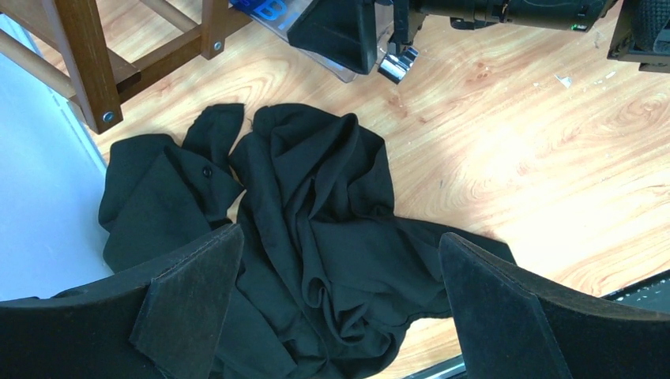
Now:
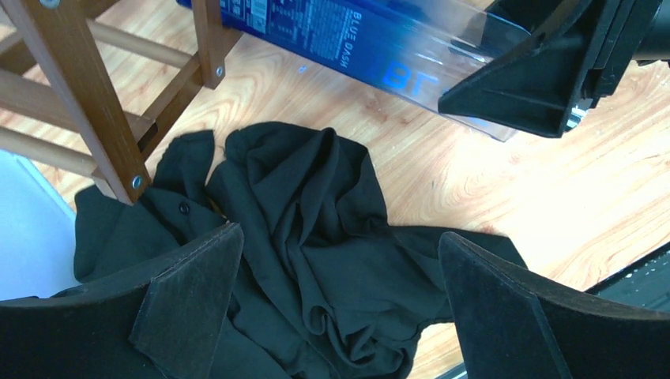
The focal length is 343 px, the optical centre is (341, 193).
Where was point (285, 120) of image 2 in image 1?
[312, 104]
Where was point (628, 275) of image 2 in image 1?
[619, 299]
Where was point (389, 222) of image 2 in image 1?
[395, 213]
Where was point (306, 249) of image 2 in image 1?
[314, 223]
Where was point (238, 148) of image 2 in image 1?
[264, 123]
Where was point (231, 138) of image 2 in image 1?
[259, 113]
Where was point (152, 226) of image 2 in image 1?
[176, 183]
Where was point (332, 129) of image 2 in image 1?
[353, 116]
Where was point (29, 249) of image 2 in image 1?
[62, 190]
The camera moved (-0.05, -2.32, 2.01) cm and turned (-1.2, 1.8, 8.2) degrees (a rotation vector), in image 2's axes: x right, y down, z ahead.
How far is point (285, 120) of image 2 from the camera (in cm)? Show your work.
In image 1: (312, 104)
Lens distortion: small
Corrected for the turn = (312, 104) rotated by (1.2, -1.8, -8.2) degrees = (288, 102)
Disparity in y = 102 - 120 = -18 px
Pixels from centre = 102 - 193 = -91 px
Depth = (focal length * move down - pixels from centre * move ahead) / disparity = (343 * (-2.32) - (-91) * 2.01) / (-18) = (-795.76 - (-182.91)) / (-18) = -612.85 / (-18) = 34.0 cm
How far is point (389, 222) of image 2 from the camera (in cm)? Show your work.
In image 1: (395, 213)
Lens distortion: small
Corrected for the turn = (395, 213) rotated by (1.2, -1.8, -8.2) degrees = (386, 199)
Disparity in y = 199 - 222 = -23 px
Pixels from centre = 199 - 193 = 6 px
Depth = (focal length * move down - pixels from centre * move ahead) / disparity = (343 * (-2.32) - 6 * 2.01) / (-23) = (-795.76 - 12.06) / (-23) = -807.82 / (-23) = 35.1 cm
